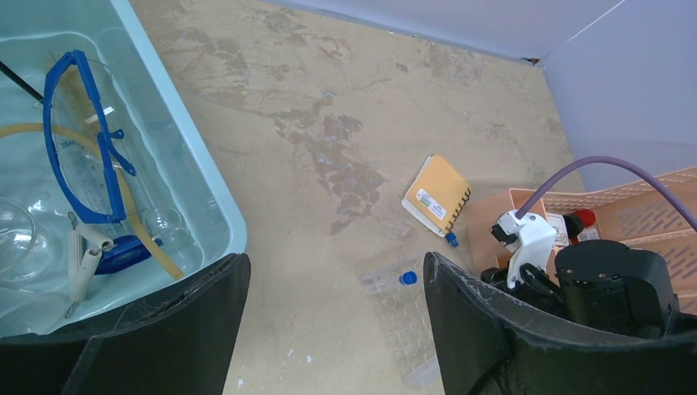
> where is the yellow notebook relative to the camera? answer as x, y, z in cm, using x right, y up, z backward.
(12.1, 1.0, -50.9)
